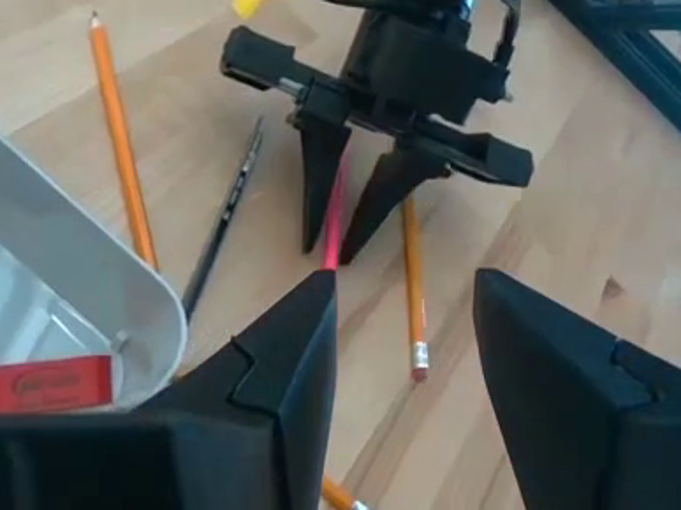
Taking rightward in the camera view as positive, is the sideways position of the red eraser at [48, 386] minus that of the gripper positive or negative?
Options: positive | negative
negative
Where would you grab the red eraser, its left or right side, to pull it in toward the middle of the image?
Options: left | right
right
